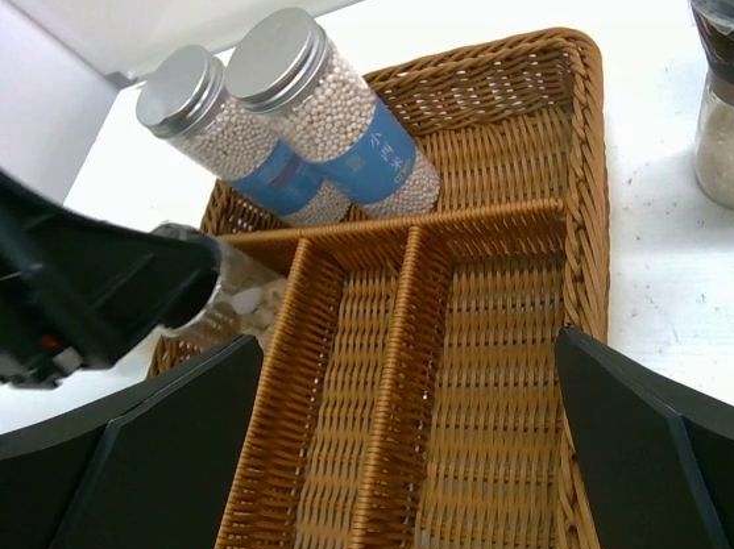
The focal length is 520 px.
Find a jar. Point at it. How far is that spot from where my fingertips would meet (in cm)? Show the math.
Where the fingertips would meet: at (406, 343), depth ≈ 14.9 cm
Jar: at (287, 74), depth ≈ 24.7 cm
Forward = object depth - fingertip depth = 24.7 - 14.9 = 9.8 cm
Right of the fingertips ≈ -6.0 cm
Down from the fingertips ≈ -11.6 cm
Total distance = √(forward² + right² + down²) = √(9.8² + (-6.0)² + (-11.6)²) = 16.3 cm
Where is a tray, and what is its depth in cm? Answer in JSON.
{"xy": [409, 458], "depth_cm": 27.6}
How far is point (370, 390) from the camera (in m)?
0.327
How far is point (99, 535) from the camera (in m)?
0.075
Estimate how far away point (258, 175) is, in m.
0.337
